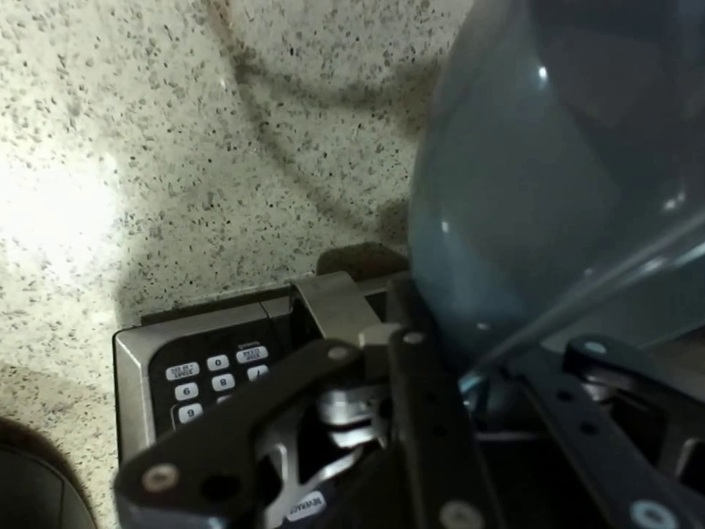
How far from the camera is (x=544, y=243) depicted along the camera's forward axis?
111 mm

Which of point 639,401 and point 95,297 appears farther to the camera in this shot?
point 95,297

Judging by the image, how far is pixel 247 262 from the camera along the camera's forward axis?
0.34 meters

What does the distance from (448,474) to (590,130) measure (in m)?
0.07

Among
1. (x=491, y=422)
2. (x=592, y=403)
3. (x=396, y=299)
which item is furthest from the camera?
(x=396, y=299)

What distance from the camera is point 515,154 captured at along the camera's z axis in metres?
0.12

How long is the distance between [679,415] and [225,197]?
0.26 m

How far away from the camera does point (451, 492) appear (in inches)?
2.90

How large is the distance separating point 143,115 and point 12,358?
6.76 inches

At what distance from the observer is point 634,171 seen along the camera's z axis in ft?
0.32

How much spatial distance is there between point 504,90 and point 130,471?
10.2 cm

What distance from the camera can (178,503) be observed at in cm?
7.9

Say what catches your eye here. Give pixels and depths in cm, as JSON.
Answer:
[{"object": "bowl", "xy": [540, 176], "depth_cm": 11.1}, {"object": "counter", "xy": [78, 118], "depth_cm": 26.0}]

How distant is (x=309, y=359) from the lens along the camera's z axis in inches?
4.62

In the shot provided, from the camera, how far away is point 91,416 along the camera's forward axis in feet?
1.19

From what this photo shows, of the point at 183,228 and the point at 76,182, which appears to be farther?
the point at 183,228

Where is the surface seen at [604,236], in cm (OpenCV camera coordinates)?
(4.7, -0.5, 10.2)

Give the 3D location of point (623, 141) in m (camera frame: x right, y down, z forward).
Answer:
(0.049, -0.022, 0.101)
